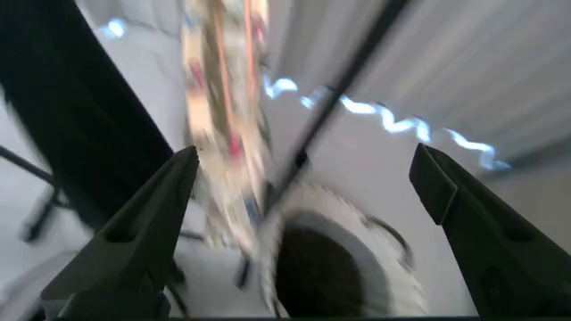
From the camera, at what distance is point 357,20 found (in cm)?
96.6

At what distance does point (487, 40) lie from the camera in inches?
36.06

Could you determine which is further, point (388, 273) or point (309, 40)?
point (309, 40)

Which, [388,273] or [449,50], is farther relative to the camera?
[449,50]

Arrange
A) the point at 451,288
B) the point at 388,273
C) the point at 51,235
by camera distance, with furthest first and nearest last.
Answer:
the point at 451,288, the point at 51,235, the point at 388,273

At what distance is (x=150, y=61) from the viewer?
1.29m

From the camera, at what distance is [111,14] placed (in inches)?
49.06

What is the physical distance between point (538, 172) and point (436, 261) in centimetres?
53.8

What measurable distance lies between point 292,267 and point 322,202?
377 mm

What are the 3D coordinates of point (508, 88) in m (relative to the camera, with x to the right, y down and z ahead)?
(0.847, -0.272, 1.070)

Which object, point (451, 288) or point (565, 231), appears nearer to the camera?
point (565, 231)

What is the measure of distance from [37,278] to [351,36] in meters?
1.34

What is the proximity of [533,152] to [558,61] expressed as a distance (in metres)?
0.50

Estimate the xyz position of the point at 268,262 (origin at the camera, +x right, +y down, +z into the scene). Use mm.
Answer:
(-37, 235, 663)

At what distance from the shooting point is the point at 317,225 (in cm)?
97.8

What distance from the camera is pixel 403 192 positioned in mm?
1350

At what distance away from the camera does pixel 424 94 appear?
119.5 cm

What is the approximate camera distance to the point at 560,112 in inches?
44.07

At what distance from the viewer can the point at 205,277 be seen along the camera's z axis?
3.408 ft

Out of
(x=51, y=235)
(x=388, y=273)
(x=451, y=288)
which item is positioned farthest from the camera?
(x=451, y=288)

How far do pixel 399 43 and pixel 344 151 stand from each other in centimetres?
51.8

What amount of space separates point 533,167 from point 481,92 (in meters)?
0.38

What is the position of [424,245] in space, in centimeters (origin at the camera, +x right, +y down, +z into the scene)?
(62.6, 37.9, 127.8)
